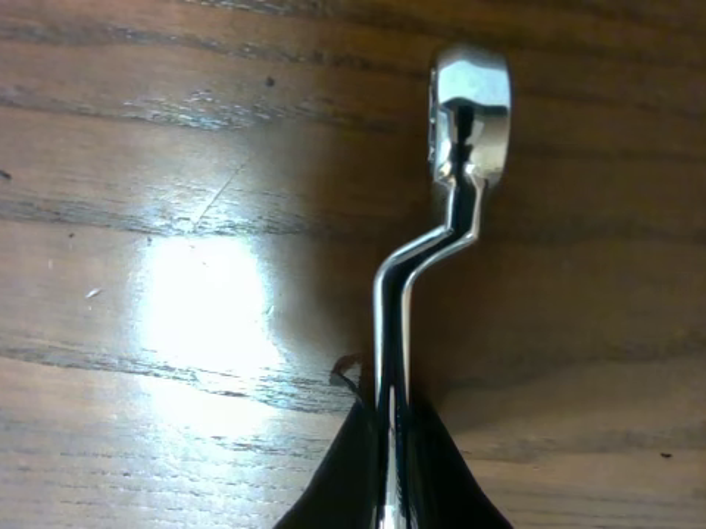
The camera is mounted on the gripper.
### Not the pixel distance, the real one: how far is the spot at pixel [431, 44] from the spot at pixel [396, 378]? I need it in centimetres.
About 6 cm.

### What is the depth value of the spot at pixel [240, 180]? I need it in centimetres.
About 8 cm.

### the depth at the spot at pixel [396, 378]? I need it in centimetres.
About 9 cm.

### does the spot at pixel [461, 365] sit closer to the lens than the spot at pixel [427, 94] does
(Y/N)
N.

